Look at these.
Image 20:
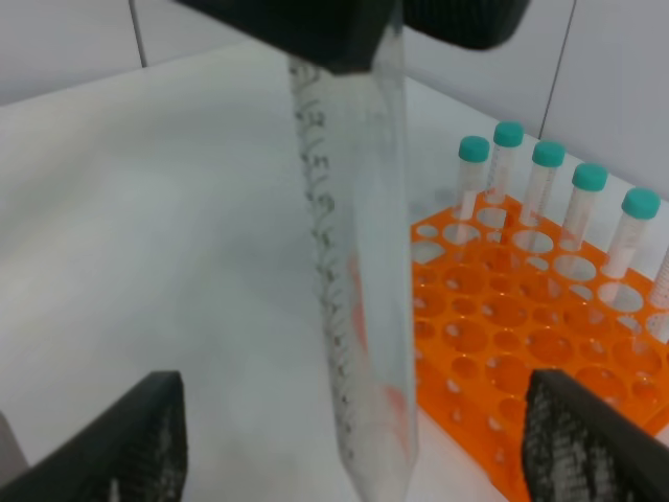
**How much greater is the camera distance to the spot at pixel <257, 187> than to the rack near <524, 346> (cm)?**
about 21.0 centimetres

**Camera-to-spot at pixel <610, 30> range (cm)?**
about 58.0 centimetres

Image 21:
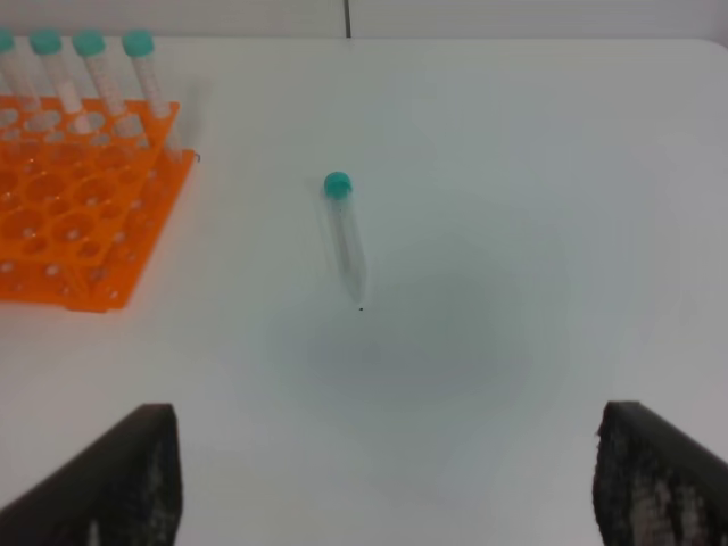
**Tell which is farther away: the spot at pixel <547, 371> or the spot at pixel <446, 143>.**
the spot at pixel <446, 143>

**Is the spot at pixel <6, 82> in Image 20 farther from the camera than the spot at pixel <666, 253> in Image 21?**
yes

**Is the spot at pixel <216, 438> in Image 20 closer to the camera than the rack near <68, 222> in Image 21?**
yes

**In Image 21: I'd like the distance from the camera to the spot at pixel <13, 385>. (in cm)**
about 44.2 centimetres

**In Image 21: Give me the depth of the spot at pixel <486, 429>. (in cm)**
about 40.8 centimetres

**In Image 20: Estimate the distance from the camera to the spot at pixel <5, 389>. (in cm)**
about 41.3 centimetres

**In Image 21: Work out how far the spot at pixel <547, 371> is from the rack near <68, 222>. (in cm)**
about 32.5 centimetres

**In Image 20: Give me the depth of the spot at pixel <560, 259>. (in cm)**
about 45.0 centimetres

